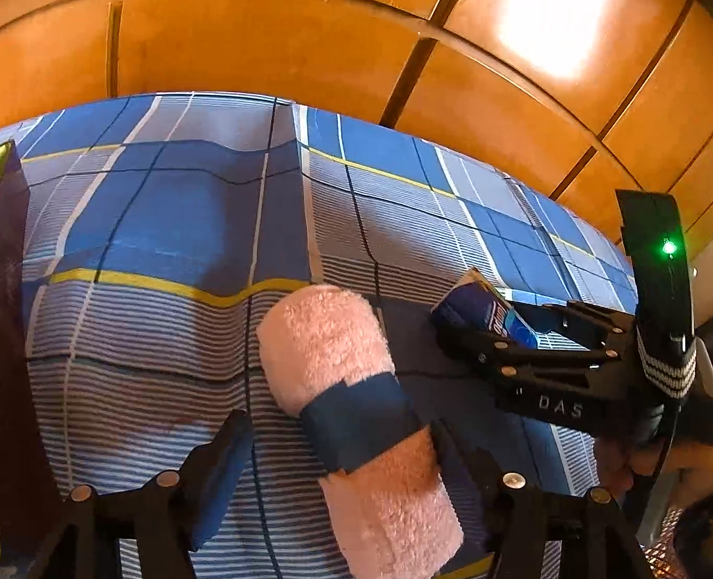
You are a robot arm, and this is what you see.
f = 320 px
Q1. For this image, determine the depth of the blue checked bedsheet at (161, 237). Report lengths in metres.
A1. approx. 0.164 meters

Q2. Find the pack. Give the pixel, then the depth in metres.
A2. (478, 305), 0.189 meters

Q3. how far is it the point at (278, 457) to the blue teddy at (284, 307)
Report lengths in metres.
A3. I'd need a view that shows the blue teddy, and this one doesn't.

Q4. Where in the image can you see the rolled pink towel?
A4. (343, 383)

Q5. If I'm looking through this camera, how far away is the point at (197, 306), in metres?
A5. approx. 0.150 meters

